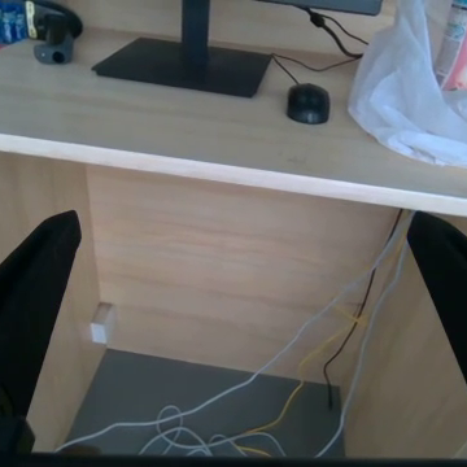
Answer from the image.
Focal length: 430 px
If the black computer mouse seen at (308, 110) were knocked straight sideways toward the farther of the photo's left and right edges, which edge would it head for, left or right?
Left
Is the black computer mouse seen at (308, 110) most distant from the left or right edge of the photo?
Left
If you read the photo like a line of Hebrew text, does the translucent white plastic shopping bag seen at (466, 129) come after or before the middle?
Before
